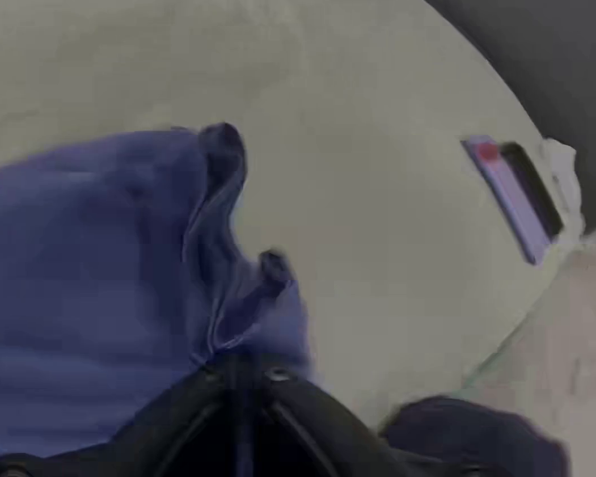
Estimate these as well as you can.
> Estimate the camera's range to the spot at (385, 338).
19.9 cm or so.
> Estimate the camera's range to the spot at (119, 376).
9.3 cm or so.
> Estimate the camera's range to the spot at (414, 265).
23.3 cm or so.
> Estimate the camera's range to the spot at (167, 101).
19.6 cm or so.
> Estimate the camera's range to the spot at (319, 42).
30.8 cm or so.
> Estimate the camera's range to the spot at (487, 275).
27.0 cm or so.
